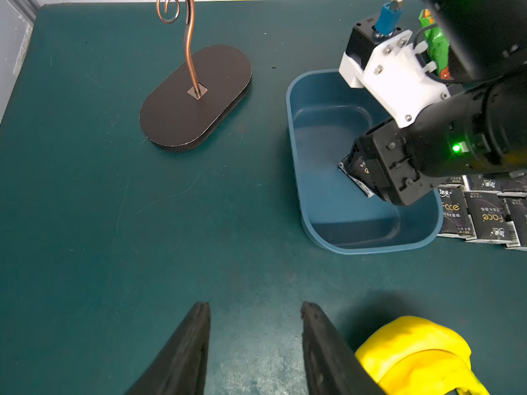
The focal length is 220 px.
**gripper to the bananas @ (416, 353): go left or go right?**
right

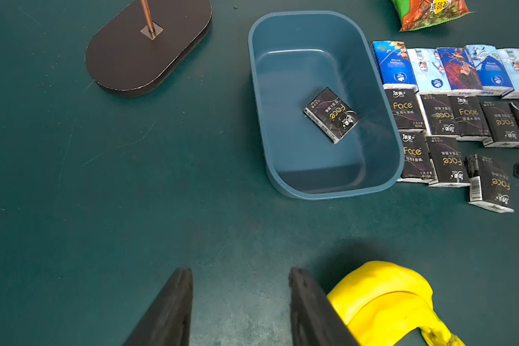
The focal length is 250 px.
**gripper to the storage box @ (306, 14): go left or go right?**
right

